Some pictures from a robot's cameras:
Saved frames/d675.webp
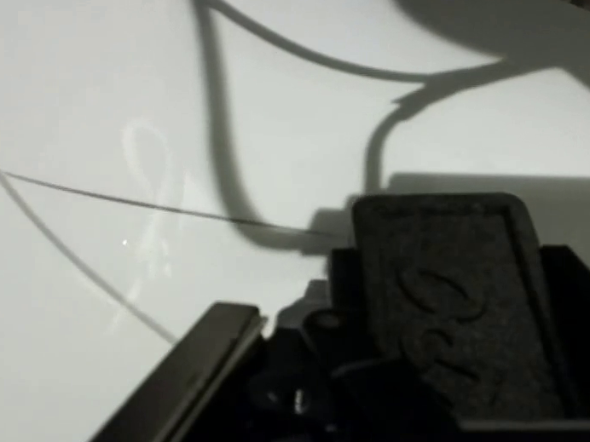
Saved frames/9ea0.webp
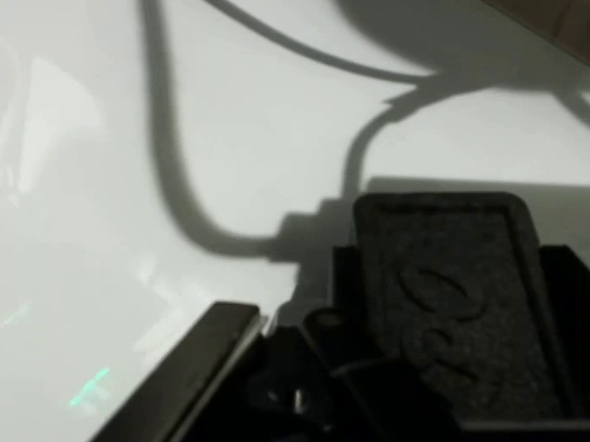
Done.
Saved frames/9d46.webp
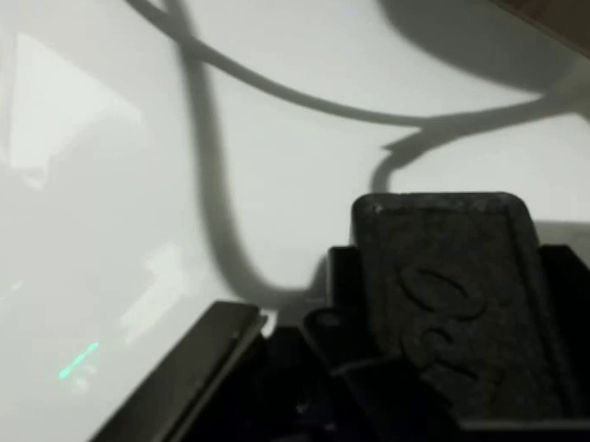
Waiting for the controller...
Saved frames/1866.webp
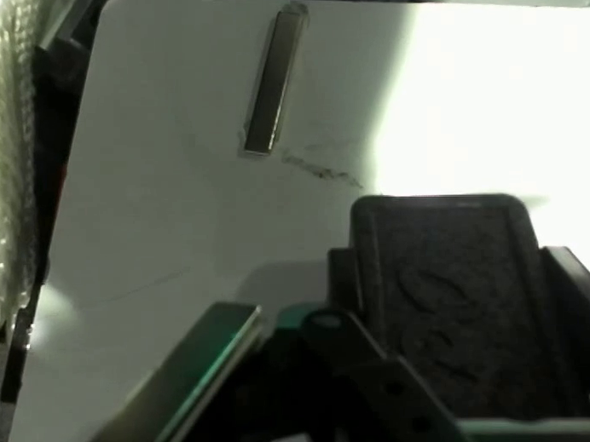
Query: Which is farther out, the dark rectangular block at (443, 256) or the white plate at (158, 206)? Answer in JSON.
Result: {"result": "white plate"}
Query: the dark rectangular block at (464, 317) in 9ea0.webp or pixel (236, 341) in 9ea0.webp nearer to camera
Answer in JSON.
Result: {"result": "pixel (236, 341) in 9ea0.webp"}
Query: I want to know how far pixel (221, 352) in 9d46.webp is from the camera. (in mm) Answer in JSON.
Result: {"result_mm": 111}
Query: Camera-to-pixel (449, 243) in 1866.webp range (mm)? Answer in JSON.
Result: {"result_mm": 157}
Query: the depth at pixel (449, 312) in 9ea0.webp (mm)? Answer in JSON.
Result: {"result_mm": 147}
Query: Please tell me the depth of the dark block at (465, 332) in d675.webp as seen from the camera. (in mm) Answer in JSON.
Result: {"result_mm": 147}
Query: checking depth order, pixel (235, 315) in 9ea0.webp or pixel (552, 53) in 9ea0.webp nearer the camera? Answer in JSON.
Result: {"result": "pixel (235, 315) in 9ea0.webp"}
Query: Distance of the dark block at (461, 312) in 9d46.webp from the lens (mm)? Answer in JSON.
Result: {"result_mm": 146}
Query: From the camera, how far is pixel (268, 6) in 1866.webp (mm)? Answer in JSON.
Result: {"result_mm": 249}
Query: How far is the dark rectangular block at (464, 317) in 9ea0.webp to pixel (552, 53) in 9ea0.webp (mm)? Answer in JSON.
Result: {"result_mm": 341}
